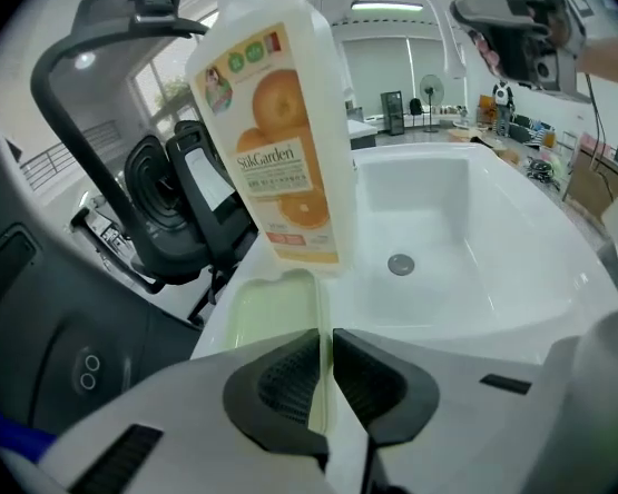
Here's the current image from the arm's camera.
[INFO] Euclidean distance the spot at 449,169 to the orange-labelled plastic bottle at 281,134: 41.6 centimeters
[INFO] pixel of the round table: Not in the image
[INFO] the spot at 272,184-the spot at 361,116 closer to camera: The spot at 272,184
